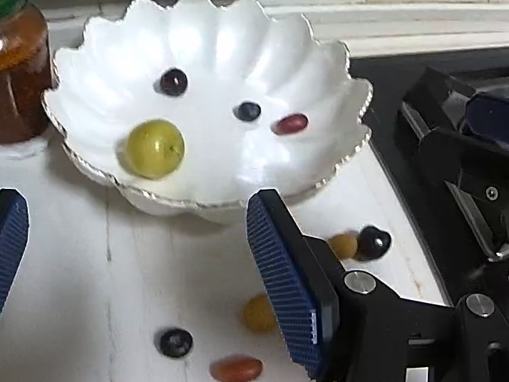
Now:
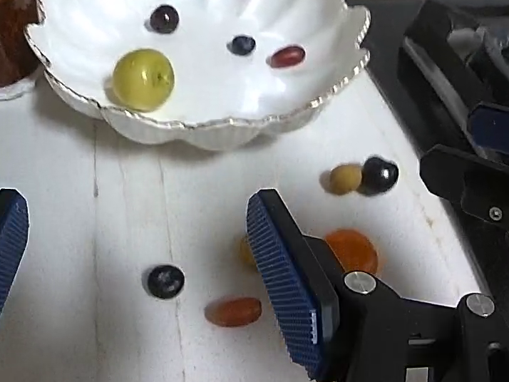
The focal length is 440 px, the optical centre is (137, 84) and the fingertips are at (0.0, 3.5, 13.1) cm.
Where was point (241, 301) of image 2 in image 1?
[245, 361]
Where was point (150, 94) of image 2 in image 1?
[161, 164]
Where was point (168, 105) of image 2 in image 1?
[178, 173]
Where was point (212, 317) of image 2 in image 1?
[218, 375]
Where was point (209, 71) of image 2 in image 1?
[217, 138]
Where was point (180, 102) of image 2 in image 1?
[189, 171]
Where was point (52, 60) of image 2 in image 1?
[67, 128]
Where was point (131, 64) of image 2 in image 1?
[144, 135]
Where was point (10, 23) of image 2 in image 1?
[26, 87]
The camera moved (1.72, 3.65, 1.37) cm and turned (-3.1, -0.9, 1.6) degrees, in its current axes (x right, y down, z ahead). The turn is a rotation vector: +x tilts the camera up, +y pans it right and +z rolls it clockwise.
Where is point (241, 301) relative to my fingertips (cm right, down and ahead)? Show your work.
In image 1: (245, 361)
Lens distortion: too large to triangulate
Depth ≈ 22.6 cm
Right of the camera ≈ 6.0 cm
Down from the camera ≈ 12.5 cm
From the fingertips = (right, down, depth) - fingertips = (6.0, 12.5, 22.6) - (0.0, 3.5, 13.1) = (6.0, 9.0, 9.5) cm
Between the fingers? no
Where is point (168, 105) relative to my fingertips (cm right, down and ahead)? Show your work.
In image 1: (178, 173)
Lens distortion: small
Without the rotation = (178, 173) rotated by (3.1, 0.9, -1.6) degrees = (187, 147)
Parallax in y = 147 - 105 = 42 px
Pixels from centre = 147 - 84 = 63 px
Depth = (focal length × move down - pixels from centre × move ahead) / parallax = (440 × 3.65 - 63 × 1.37) / 42 = (1606 - 86.31) / 42 = 1519.69 / 42 = 36.2 cm
Right of the camera = (x - centre x) × depth / focal length = (168 - 137) × 36.2 / 440 = 2.6 cm
Down from the camera = (y - centre y) × depth / focal length = (105 - 84) × 36.2 / 440 = 1.7 cm
From the fingertips = (right, down, depth) - fingertips = (2.6, 1.7, 36.2) - (0.0, 3.5, 13.1) = (2.6, -1.8, 23.1) cm
Between the fingers? no
